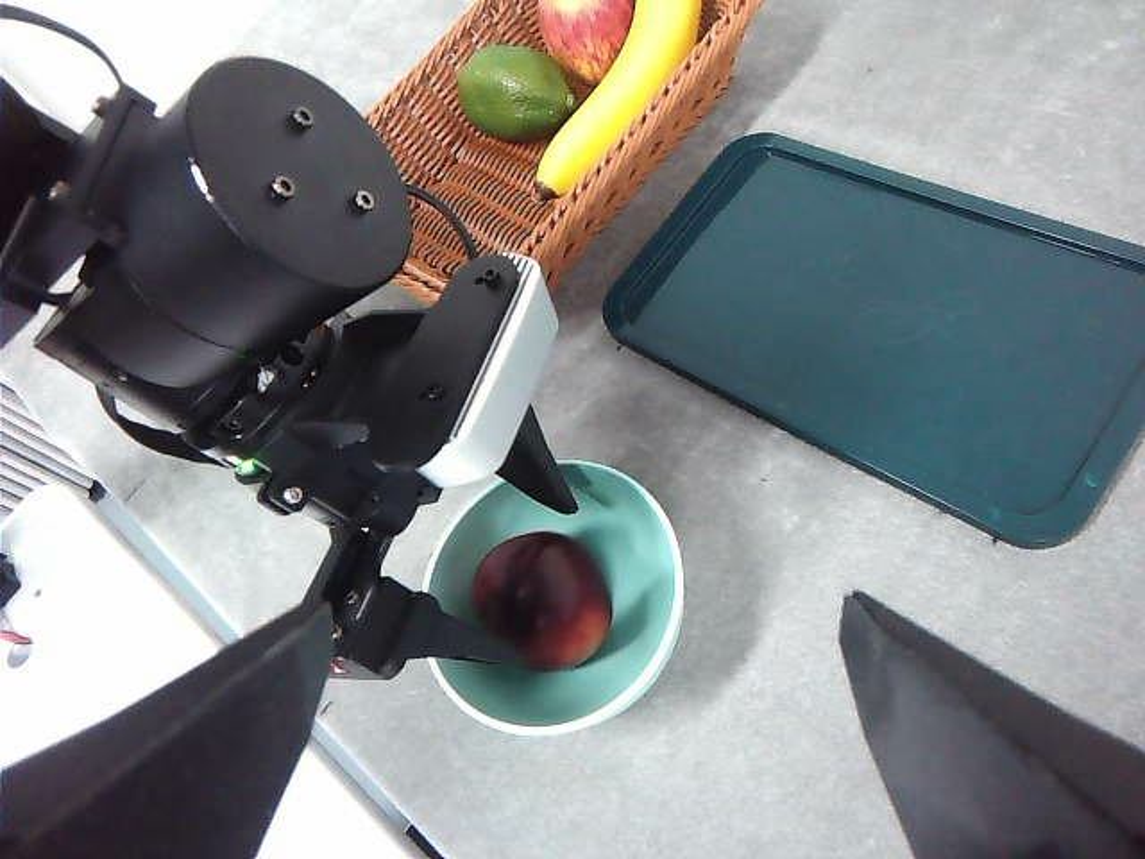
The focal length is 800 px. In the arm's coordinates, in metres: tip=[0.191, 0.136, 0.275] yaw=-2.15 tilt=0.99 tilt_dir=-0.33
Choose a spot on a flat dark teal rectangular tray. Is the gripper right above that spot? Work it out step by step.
Flat dark teal rectangular tray: pixel (895, 323)
Spot straight below the gripper: (796, 827)
Error right in the picture ≈ 0.080 m
Error up in the picture ≈ 0.226 m
Picture right, in the arm's axes = (cos(yaw), sin(yaw)) = (cos(-2.15), sin(-2.15)) = (-0.547, -0.837)
Picture up, in the arm's axes = (-sin(yaw), cos(yaw)) = (0.837, -0.547)
Move = error right × picture right + error up × picture up = 0.080 × (-0.547, -0.837) + 0.226 × (0.837, -0.547) = (0.145, -0.191) m
Target = tip + move = (0.191, 0.136) + (0.145, -0.191) = (0.336, -0.055) m
Distance to move = √(0.145² + (-0.191)²) = 0.240 m
Lined up (within 0.02 m)? 0.240 ≥ 0.02, so no
